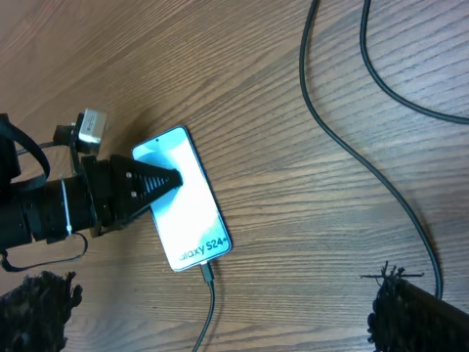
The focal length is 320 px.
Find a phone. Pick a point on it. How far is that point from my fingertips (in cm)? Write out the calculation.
Where the fingertips would meet: pixel (225, 291), depth ≈ 9.5 cm
Phone: pixel (192, 231), depth ≈ 37.7 cm
Ahead = object depth - fingertip depth = 37.7 - 9.5 = 28.2 cm
Right of the fingertips ≈ -3.9 cm
Down from the fingertips ≈ 3.2 cm
Total distance = √(ahead² + right² + down²) = √(28.2² + (-3.9)² + 3.2²) = 28.6 cm
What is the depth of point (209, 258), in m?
0.37
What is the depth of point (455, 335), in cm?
6.4
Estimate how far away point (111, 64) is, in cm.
45.0
